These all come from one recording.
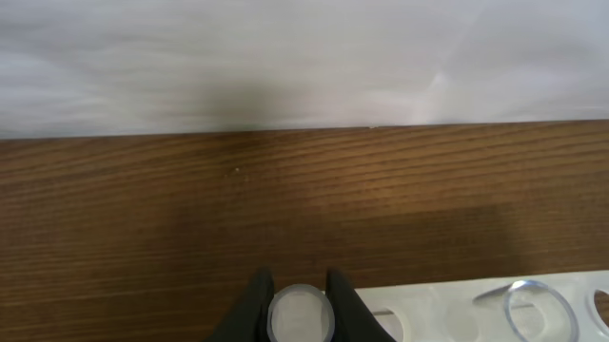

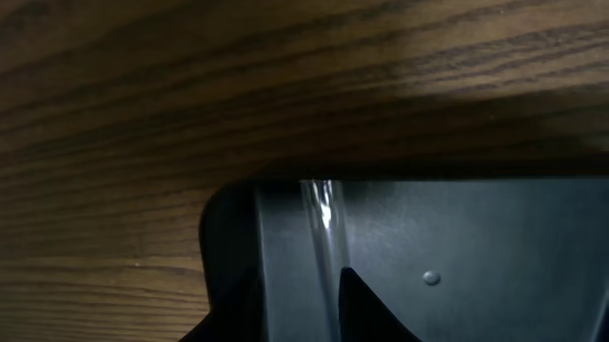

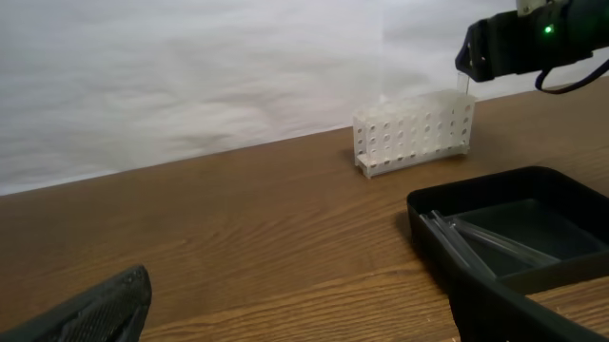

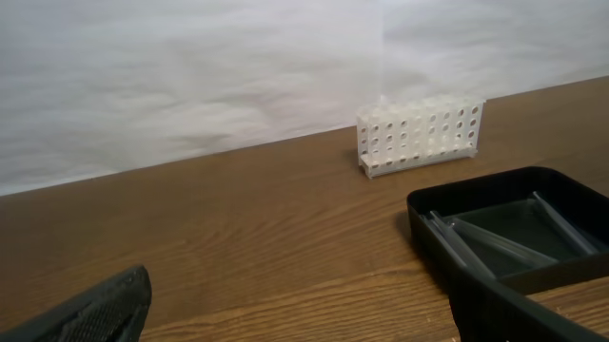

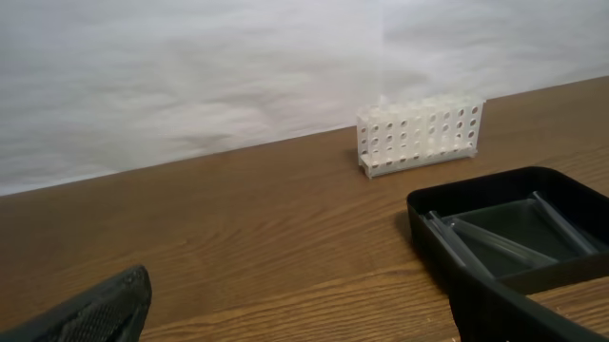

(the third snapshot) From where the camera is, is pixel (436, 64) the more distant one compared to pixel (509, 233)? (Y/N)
Y
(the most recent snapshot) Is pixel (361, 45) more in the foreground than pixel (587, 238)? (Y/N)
N
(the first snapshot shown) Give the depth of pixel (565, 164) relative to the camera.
26.2 cm
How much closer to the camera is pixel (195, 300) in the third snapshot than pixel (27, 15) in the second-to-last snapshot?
16.5 cm
